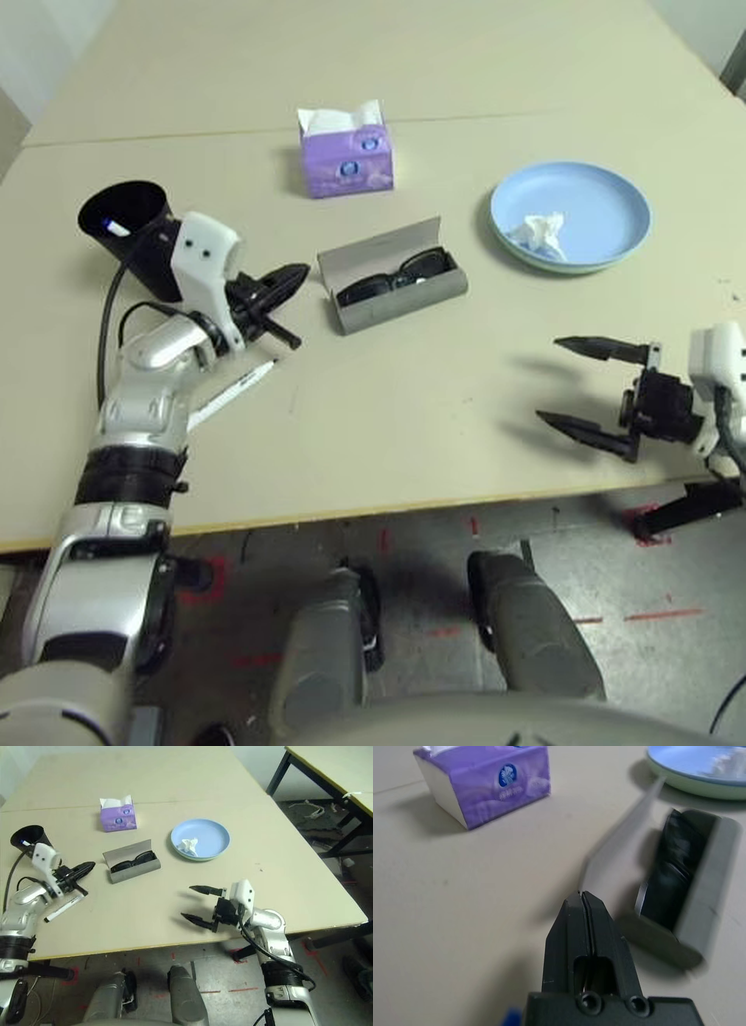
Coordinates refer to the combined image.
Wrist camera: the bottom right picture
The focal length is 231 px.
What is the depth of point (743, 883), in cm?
19.6
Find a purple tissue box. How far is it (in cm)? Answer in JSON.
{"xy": [484, 781], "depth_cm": 22.7}
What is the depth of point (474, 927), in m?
0.173
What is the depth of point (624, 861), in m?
0.210
